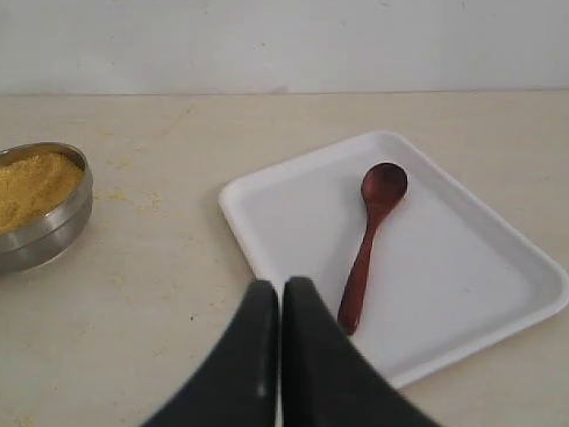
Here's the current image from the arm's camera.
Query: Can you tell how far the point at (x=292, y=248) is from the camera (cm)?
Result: About 48.9 cm
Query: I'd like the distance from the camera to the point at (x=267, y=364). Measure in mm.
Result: About 90 mm
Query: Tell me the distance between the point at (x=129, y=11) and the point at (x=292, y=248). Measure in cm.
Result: About 36.8 cm
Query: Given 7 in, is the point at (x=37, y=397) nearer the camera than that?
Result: No
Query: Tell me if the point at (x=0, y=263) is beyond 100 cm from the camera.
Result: No
